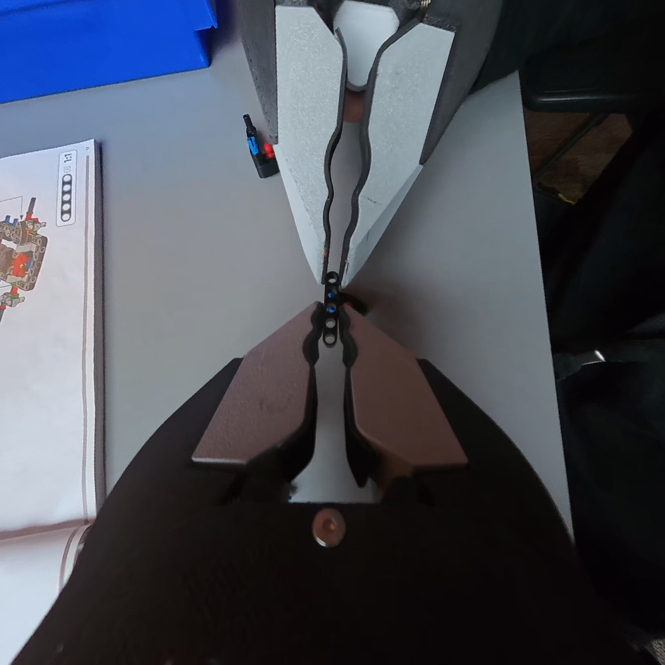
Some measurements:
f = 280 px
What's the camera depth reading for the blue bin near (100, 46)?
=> Approximately 7.8 inches.
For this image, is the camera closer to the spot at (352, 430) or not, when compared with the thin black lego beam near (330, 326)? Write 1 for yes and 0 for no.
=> 1
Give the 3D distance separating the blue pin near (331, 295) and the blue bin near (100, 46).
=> Approximately 10.0 inches.
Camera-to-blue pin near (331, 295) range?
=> Approximately 5.5 inches.
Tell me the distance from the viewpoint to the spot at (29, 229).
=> Approximately 7.8 inches.
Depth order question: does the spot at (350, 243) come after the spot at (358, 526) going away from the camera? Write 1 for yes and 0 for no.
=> 1
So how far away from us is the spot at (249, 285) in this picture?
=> Approximately 7.2 inches.
